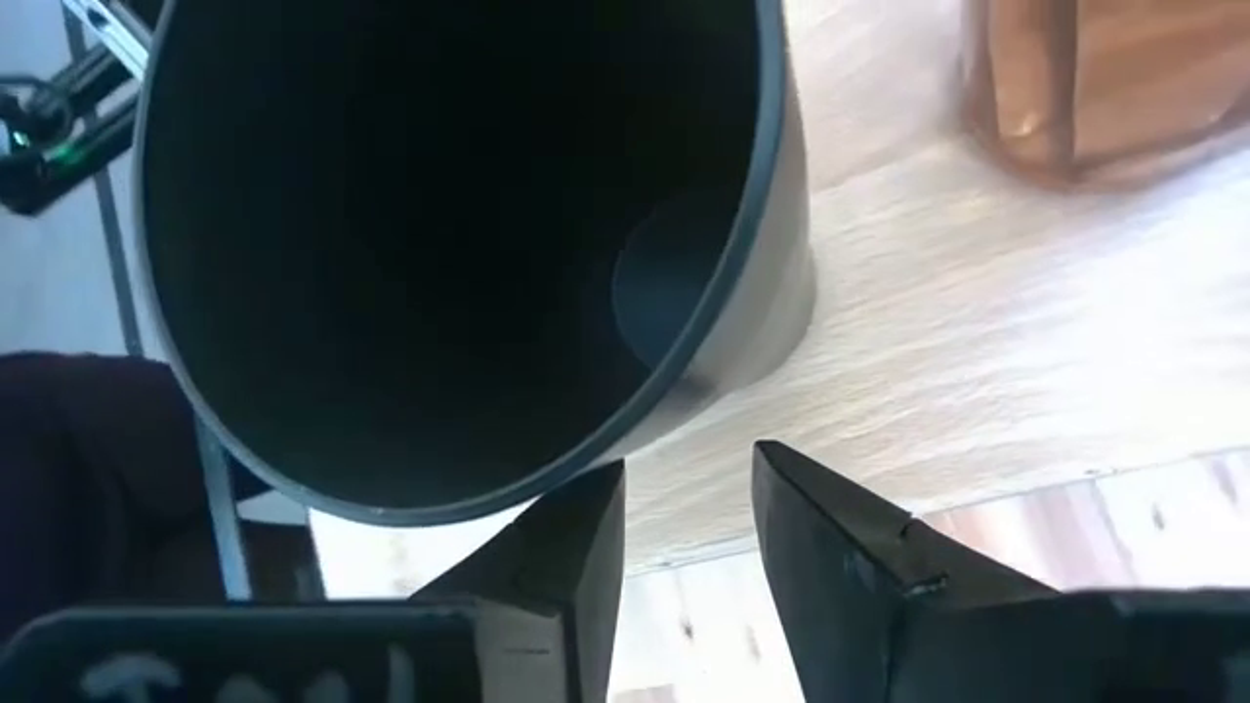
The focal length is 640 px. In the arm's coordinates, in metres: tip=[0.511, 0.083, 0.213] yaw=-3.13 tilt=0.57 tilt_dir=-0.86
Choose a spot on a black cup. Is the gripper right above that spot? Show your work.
Black cup: pixel (475, 186)
Where the gripper would land: (763, 436)
Offset right in the picture ~ -0.048 m
Offset up in the picture ~ 0.056 m
Picture right, in the arm's axes = (cos(yaw), sin(yaw)) = (cos(-3.13), sin(-3.13)) = (-1.000, -0.012)
Picture up, in the arm's axes = (-sin(yaw), cos(yaw)) = (0.012, -1.000)
Move = offset right * picture right + offset up * picture up = -0.048 * (-1.000, -0.012) + 0.056 * (0.012, -1.000) = (0.049, -0.055) m
Goal = tip + move = (0.511, 0.083) + (0.049, -0.055) = (0.560, 0.028) m
Distance to move = sqrt(0.049**2 + (-0.055)**2) = 0.074 m
Lined up (within 0.02 m)? 0.074 >= 0.02, so no
